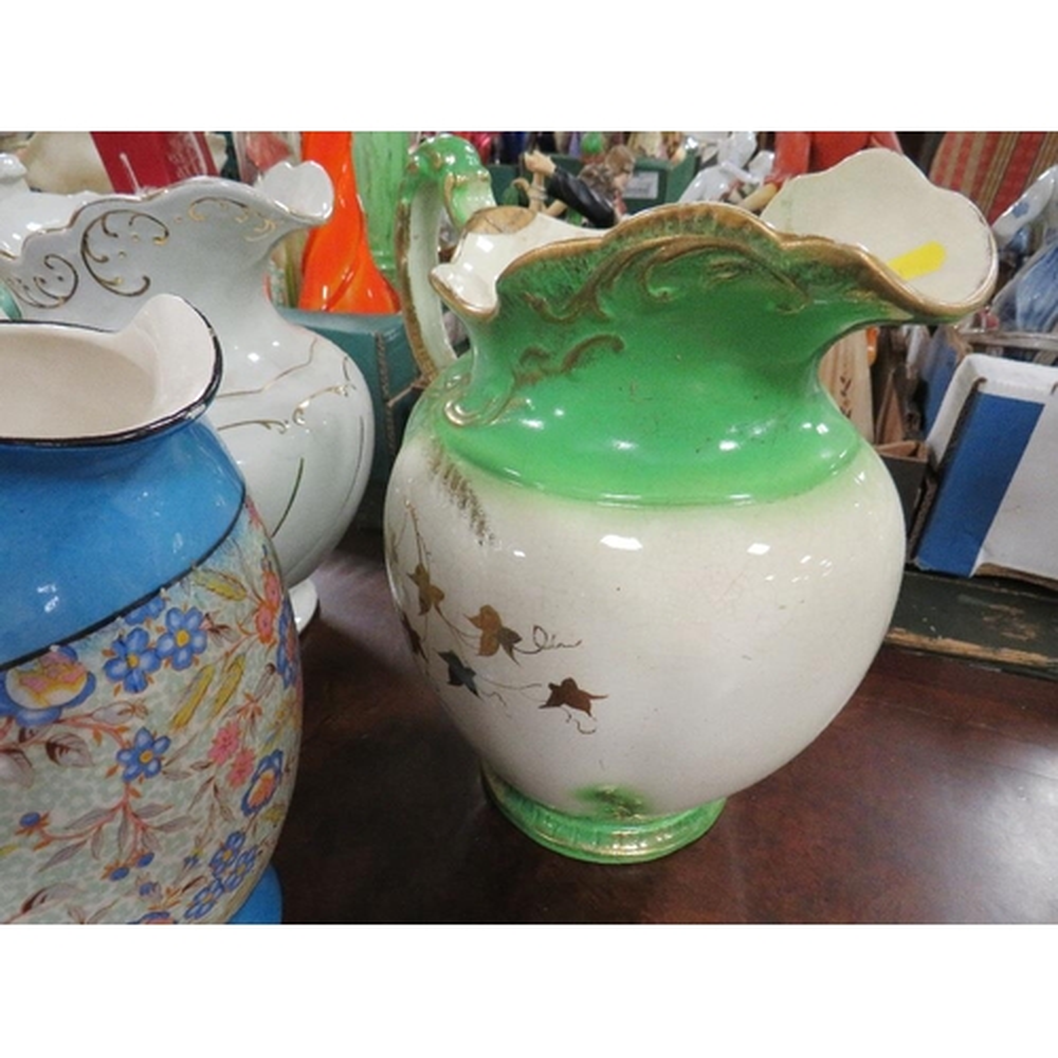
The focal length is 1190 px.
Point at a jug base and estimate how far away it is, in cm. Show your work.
Position in the image: (602, 828)
Edge pixels: (500, 811), (697, 838)
Size in the image = √((697 - 500)² + (838 - 811)²) = 199 px
True size ≈ 10.1 cm
Depth = focal length · true size / size in the image = 1190 · 10.1 / 199 = 60.4 cm
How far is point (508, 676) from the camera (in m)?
0.486
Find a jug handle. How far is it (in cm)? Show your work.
Position in the image: (420, 235)
Edge pixels: (426, 379), (447, 134)
Size in the image = √((447 - 426)² + (379 - 134)²) = 246 px
True size ≈ 12.1 cm
Depth = focal length · true size / size in the image = 1190 · 12.1 / 246 = 58.5 cm
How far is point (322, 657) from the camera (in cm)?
74.1
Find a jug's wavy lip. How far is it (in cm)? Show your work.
Position in the image: (750, 227)
Edge pixels: (462, 240), (995, 274)
Size in the image = √((995 - 462)² + (274 - 240)²) = 534 px
True size ≈ 18.2 cm
Depth = focal length · true size / size in the image = 1190 · 18.2 / 534 = 40.6 cm
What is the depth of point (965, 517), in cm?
77.3
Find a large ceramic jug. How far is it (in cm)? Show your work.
Position in the image: (652, 487)
Edge pixels: (557, 849), (728, 208)
Size in the image = √((728 - 557)² + (849 - 208)²) = 663 px
True size ≈ 26.2 cm
Depth = focal length · true size / size in the image = 1190 · 26.2 / 663 = 47.0 cm
